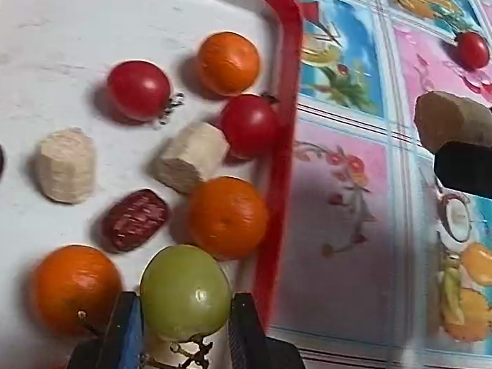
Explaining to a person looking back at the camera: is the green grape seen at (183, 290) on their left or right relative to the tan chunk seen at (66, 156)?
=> left
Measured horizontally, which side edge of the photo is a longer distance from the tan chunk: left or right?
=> right
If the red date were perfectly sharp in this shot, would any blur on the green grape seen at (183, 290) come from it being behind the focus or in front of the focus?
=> in front of the focus
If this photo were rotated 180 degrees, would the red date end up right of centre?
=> yes
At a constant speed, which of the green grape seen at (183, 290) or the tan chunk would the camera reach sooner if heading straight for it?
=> the green grape
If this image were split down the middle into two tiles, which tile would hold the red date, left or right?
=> left
